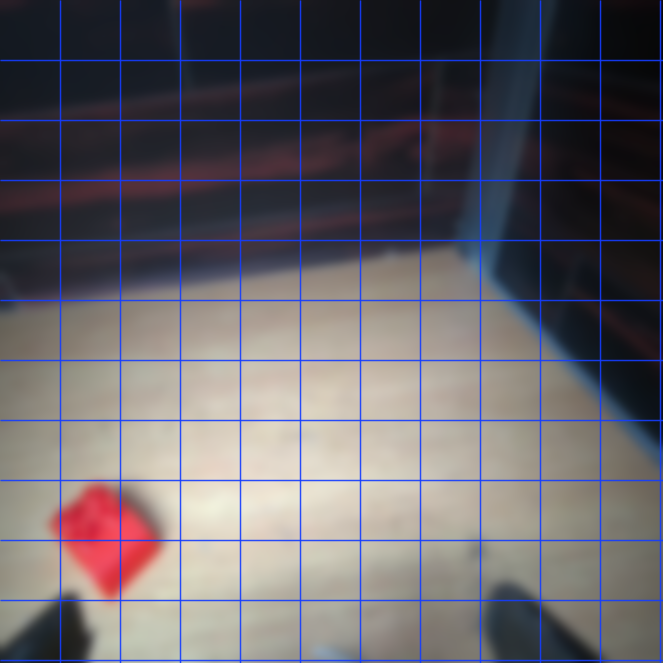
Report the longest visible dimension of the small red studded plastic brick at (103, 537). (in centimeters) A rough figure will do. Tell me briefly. 5 cm or so.
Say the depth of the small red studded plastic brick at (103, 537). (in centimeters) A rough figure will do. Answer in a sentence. I'd estimate 21 cm.
